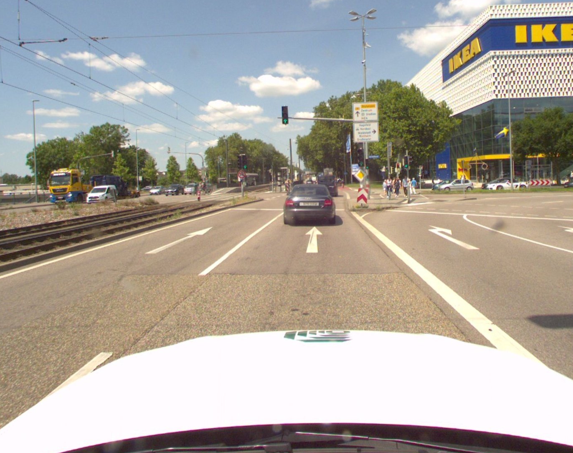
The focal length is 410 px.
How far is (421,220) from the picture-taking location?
14.8 m

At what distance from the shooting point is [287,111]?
24724mm

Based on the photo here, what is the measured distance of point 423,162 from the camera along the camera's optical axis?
63.7m

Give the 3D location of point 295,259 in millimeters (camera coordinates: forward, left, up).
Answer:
(7782, -210, -599)

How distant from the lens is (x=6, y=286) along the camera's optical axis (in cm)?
648

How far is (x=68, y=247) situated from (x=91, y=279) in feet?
17.7

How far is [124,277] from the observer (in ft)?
22.6

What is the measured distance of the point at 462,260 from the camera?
734cm

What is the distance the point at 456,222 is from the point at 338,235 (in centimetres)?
559

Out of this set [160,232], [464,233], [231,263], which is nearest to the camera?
[231,263]

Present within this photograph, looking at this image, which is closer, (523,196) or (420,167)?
(523,196)

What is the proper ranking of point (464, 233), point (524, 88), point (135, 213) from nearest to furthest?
point (464, 233) < point (135, 213) < point (524, 88)

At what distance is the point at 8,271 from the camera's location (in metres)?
7.54

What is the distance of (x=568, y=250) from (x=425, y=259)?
11.1 feet

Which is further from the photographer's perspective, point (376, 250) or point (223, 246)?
point (223, 246)

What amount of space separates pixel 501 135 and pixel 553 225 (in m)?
58.1

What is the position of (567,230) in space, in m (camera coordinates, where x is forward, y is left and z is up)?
(11.57, -8.33, -0.13)

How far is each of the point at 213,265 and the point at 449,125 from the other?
62933 millimetres

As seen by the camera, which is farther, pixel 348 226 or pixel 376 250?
pixel 348 226

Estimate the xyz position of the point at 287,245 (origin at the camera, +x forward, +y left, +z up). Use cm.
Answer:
(968, -5, -43)

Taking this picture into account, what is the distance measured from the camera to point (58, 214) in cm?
2354

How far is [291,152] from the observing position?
72.7 metres

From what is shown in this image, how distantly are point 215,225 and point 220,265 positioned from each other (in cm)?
680
